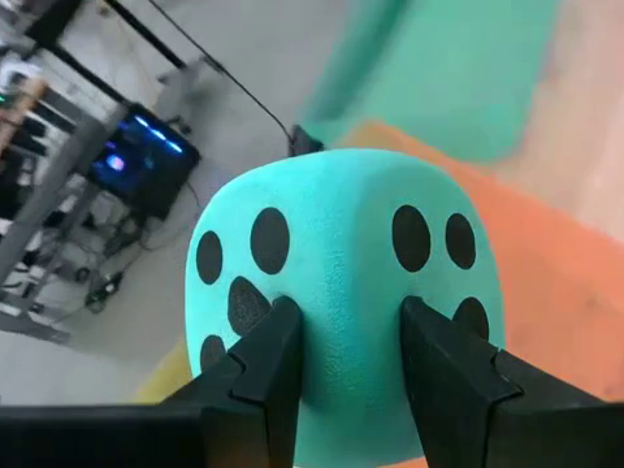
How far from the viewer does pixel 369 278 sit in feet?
0.324

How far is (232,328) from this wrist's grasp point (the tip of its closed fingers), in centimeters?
3.7

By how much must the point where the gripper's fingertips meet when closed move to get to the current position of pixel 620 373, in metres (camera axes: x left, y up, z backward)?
(-0.158, -0.055, -0.116)

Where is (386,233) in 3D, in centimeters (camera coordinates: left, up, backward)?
(-1.9, 0.0, -10.6)

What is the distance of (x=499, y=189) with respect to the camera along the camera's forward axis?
253 millimetres

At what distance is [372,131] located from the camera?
33.1cm

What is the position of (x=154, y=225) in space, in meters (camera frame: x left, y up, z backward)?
(0.902, 0.047, -2.388)

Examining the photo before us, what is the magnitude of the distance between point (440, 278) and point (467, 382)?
0.171ft

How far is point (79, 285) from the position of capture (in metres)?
2.569

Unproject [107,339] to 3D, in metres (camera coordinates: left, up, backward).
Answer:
(1.045, -0.541, -2.116)

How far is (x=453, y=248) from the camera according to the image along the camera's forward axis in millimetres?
124

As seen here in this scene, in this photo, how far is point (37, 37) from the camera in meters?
2.224

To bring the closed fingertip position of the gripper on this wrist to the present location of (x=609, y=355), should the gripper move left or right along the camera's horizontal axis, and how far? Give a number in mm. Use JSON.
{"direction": "right", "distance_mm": 156}

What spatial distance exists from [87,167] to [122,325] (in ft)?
2.731

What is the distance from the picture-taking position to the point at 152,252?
225.5 centimetres

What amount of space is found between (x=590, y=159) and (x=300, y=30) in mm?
2463

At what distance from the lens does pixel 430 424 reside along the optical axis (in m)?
0.082

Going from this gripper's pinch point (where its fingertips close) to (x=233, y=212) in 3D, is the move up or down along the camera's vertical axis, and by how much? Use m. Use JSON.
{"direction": "up", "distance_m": 0.027}

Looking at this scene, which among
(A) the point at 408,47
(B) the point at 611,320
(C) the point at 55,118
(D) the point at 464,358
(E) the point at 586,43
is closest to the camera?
(D) the point at 464,358

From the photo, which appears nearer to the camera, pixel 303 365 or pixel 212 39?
pixel 303 365

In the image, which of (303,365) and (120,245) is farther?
(120,245)

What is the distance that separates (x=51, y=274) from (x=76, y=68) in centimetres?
130.5

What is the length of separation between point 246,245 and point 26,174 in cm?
296.6

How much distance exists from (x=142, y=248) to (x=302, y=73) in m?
1.297

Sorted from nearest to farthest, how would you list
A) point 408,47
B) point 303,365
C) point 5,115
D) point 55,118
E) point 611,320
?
point 303,365 < point 611,320 < point 408,47 < point 5,115 < point 55,118

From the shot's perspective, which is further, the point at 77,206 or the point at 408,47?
the point at 77,206

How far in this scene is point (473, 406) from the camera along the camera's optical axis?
0.064 meters
